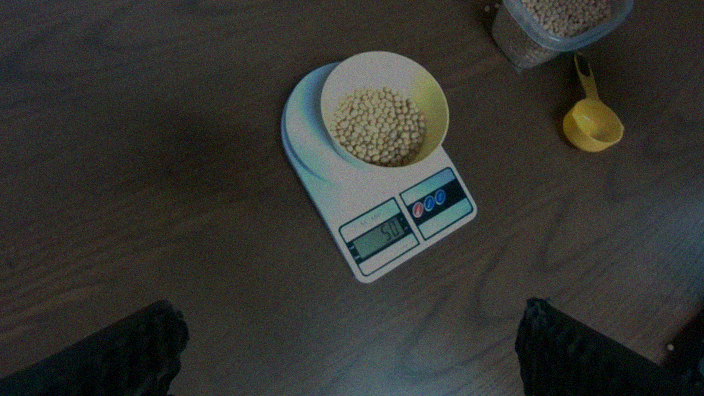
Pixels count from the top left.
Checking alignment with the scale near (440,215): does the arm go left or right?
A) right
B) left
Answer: A)
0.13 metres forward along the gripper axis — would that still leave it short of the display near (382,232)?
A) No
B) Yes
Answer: B)
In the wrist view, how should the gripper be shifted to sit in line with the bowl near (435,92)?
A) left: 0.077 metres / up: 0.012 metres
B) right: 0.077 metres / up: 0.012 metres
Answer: B)
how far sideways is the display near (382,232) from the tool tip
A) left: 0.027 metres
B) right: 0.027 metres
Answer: B)
